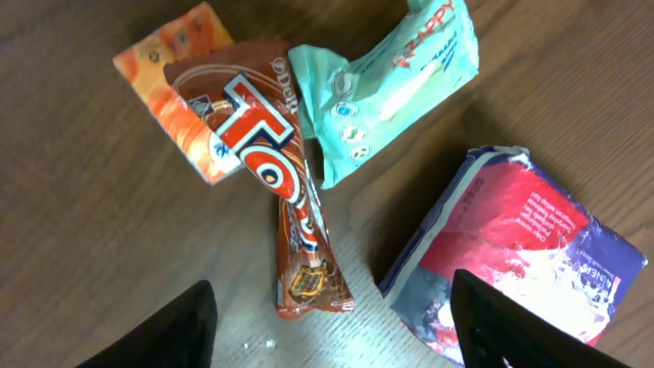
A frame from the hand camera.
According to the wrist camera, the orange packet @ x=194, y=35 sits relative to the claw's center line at seven centimetres up.
